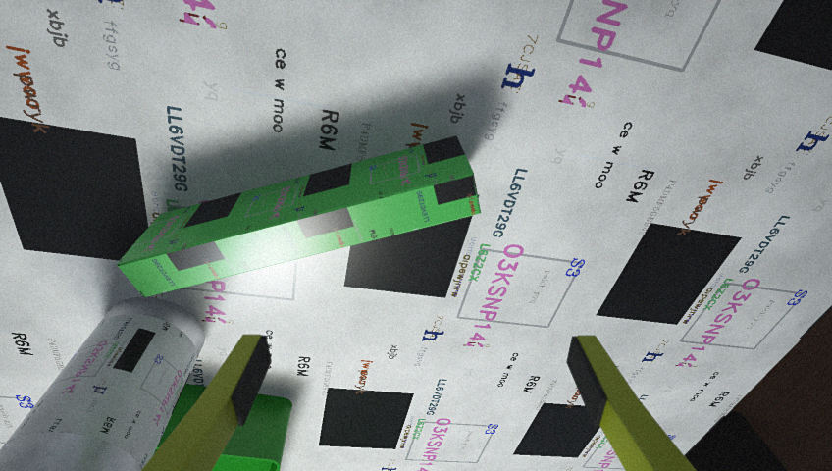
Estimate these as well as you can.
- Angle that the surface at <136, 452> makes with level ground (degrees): 90
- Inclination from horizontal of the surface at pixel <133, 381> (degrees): 90
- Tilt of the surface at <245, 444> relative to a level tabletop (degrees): 90
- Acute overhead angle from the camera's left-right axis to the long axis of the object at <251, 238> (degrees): 14
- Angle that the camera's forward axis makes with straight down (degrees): 33
